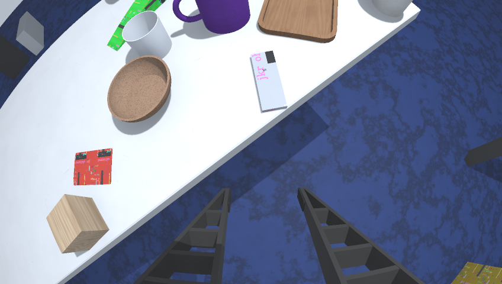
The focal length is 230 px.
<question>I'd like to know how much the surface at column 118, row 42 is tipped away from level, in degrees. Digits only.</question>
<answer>15</answer>
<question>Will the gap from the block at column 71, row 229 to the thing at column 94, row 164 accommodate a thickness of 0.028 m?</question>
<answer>nope</answer>
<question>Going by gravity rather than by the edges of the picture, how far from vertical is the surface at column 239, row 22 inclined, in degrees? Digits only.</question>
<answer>0</answer>
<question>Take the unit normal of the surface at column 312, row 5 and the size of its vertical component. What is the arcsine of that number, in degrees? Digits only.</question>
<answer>90</answer>
